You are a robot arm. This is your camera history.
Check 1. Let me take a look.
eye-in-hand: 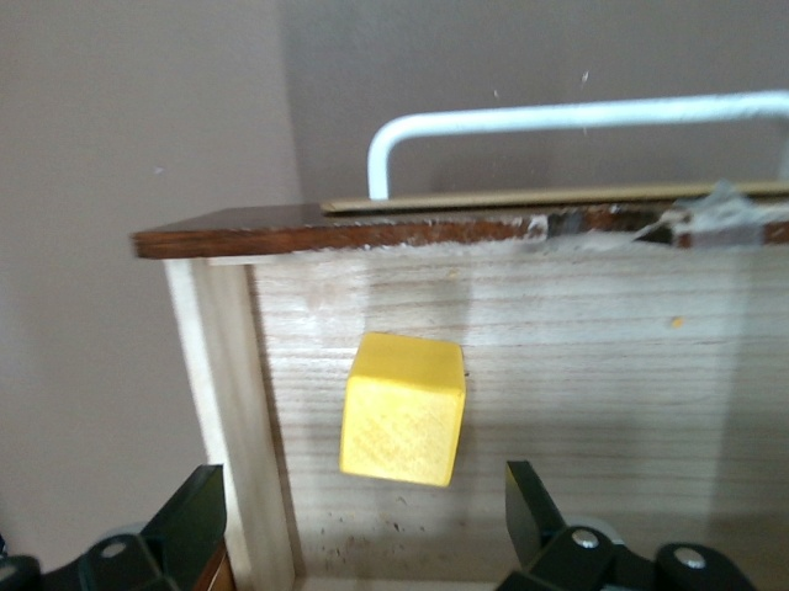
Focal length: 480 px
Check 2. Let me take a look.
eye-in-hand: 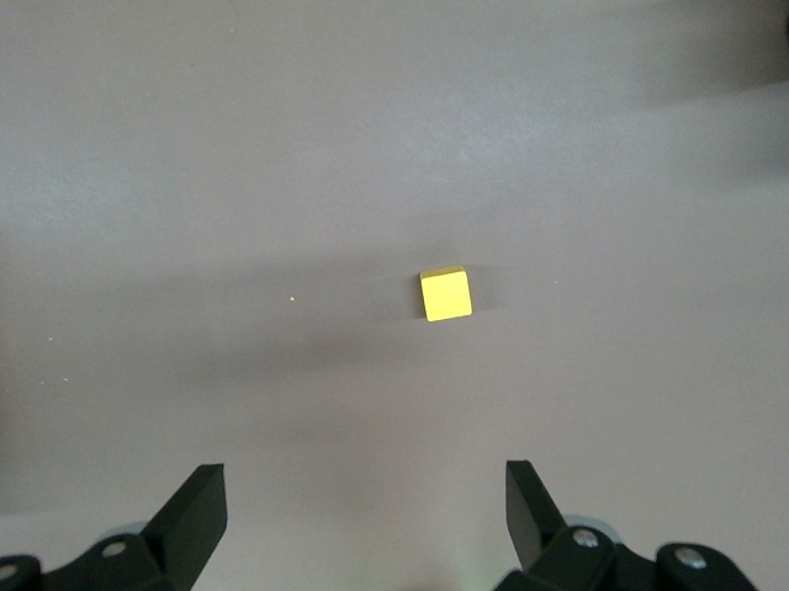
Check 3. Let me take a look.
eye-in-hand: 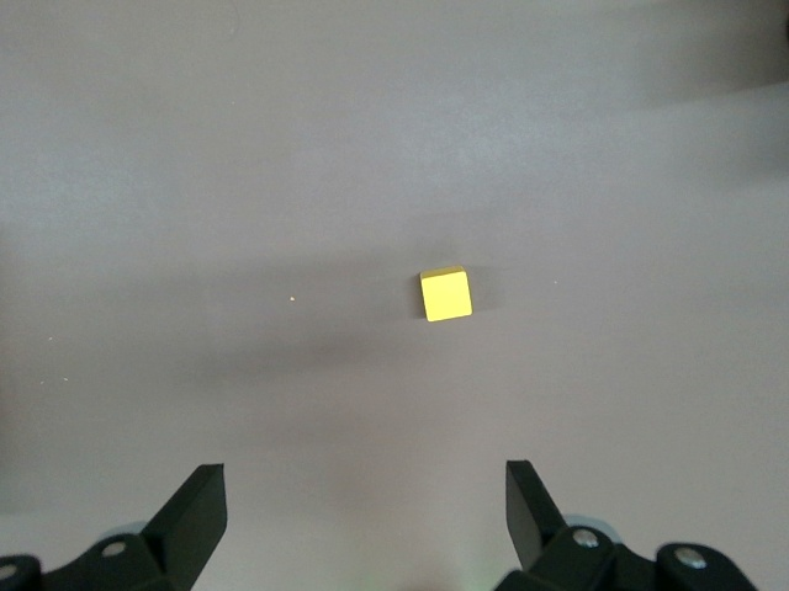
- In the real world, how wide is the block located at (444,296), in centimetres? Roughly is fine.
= 5
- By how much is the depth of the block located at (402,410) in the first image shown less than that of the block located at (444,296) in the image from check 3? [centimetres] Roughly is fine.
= 33
